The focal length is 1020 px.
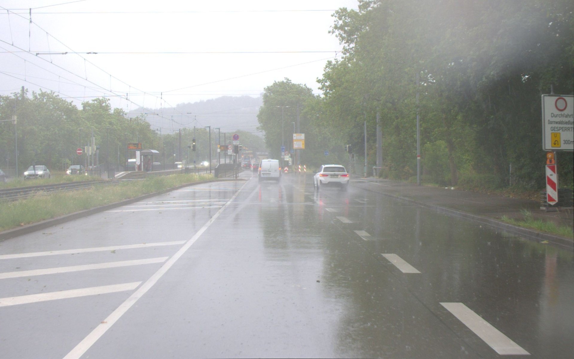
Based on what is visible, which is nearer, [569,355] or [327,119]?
[327,119]

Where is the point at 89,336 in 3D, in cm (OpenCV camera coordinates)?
(-174, 142, 910)

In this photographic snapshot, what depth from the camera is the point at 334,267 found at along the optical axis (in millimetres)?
18680

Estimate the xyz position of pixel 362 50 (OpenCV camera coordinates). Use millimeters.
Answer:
(1400, -2256, 18600)

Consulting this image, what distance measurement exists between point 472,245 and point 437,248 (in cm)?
63

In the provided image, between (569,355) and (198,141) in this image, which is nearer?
(198,141)

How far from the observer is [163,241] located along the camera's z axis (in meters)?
19.3

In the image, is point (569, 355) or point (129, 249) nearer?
point (129, 249)

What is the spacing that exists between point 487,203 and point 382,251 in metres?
2.07

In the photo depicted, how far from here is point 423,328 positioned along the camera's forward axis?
1853 centimetres

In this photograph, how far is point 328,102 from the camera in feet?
61.1

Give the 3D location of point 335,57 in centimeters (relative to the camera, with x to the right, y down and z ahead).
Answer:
(91, -213, 1860)

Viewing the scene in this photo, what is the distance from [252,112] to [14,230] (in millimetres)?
5064

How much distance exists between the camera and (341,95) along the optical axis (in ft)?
61.1

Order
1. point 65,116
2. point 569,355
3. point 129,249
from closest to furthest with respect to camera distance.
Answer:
point 129,249 < point 65,116 < point 569,355

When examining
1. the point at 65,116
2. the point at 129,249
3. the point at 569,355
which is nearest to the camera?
the point at 129,249

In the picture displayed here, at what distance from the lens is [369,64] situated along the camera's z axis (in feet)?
61.1

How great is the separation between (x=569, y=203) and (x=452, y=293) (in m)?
11.6

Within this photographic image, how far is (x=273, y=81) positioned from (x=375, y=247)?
11.5 ft

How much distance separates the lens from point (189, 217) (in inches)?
742

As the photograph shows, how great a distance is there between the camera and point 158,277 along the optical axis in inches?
543

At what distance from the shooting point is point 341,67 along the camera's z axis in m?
18.6

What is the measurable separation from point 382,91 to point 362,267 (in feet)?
10.5
